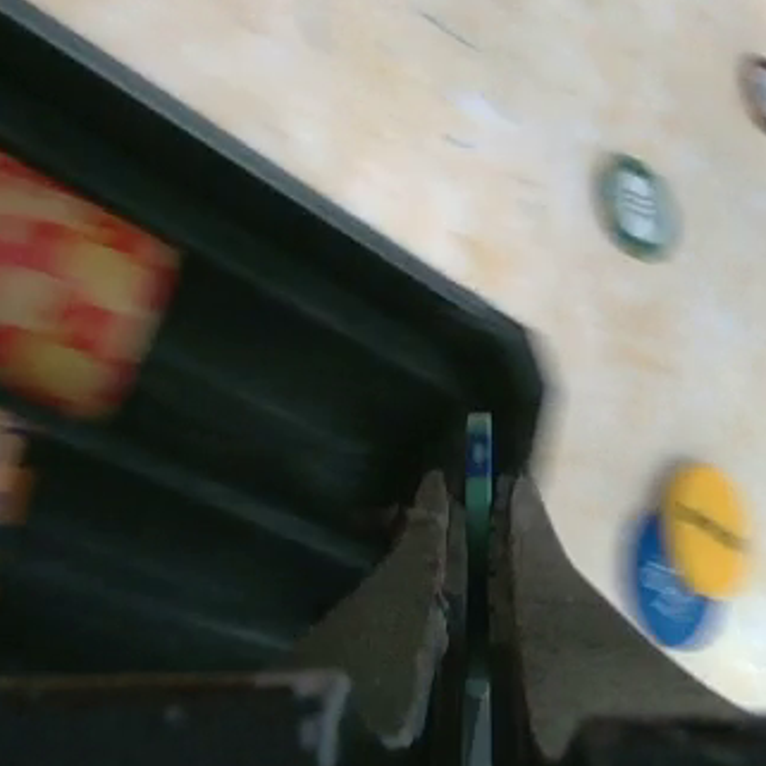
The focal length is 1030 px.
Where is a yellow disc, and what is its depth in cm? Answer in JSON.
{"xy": [700, 499], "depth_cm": 36.3}
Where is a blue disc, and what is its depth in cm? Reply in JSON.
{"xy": [671, 612], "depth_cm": 34.7}
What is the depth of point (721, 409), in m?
0.398
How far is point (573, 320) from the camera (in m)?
0.347
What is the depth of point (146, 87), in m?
0.195
